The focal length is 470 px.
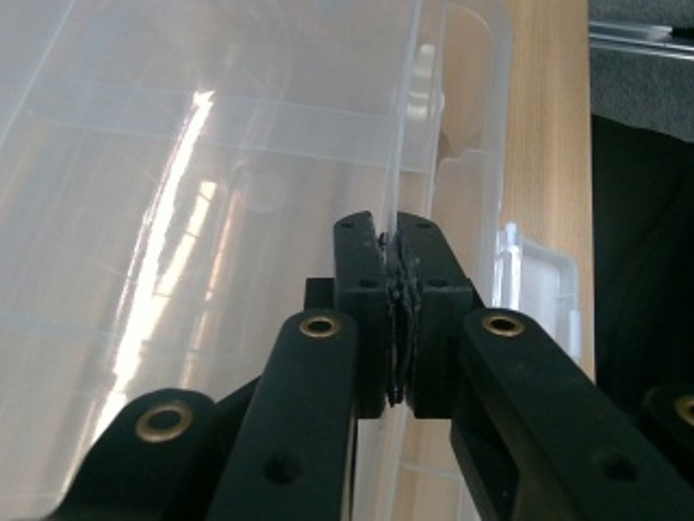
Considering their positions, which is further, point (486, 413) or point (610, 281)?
point (610, 281)

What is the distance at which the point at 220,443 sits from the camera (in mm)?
60

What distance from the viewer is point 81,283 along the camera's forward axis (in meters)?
0.22

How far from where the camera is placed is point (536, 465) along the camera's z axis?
0.06 m

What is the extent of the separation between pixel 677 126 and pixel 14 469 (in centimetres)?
121.2

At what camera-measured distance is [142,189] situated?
0.24 m

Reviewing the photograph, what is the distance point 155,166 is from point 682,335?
12.30 inches

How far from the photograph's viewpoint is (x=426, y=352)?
0.276 feet

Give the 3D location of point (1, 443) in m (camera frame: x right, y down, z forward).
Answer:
(-0.145, 0.077, 0.196)

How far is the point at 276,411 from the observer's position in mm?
59

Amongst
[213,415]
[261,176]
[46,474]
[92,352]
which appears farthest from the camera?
[261,176]

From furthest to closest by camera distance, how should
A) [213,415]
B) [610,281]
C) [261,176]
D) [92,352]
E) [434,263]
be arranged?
[610,281]
[261,176]
[92,352]
[434,263]
[213,415]

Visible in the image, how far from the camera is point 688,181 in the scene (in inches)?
13.68

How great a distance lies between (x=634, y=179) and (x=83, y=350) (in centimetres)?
39.0

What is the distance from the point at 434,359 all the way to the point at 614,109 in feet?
3.73

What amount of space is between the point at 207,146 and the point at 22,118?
0.09 meters

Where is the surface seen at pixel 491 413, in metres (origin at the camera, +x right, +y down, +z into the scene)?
(0.020, 0.021, 0.066)

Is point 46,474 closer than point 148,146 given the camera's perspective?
Yes

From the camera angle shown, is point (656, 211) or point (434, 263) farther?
point (656, 211)

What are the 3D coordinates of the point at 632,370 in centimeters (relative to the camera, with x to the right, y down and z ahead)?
(17.7, 6.8, 29.1)

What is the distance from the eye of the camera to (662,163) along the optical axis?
0.37 m

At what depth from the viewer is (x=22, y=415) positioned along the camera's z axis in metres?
0.20
